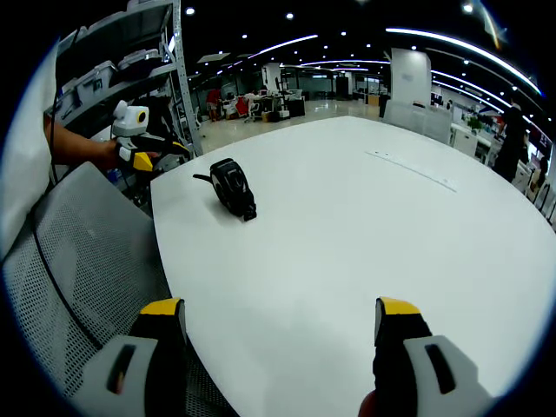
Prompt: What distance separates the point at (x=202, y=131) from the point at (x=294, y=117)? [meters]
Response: That's roughly 2.660 meters.

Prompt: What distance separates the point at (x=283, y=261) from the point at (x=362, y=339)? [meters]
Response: That's roughly 0.136 meters.

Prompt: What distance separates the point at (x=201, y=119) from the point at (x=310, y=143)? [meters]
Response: That's roughly 6.343 meters.

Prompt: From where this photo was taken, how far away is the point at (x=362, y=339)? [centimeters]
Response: Around 13.9 centimeters.

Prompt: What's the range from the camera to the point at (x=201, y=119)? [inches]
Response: The depth is 210.8 inches.

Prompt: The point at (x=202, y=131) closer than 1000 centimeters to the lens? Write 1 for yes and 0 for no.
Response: 1

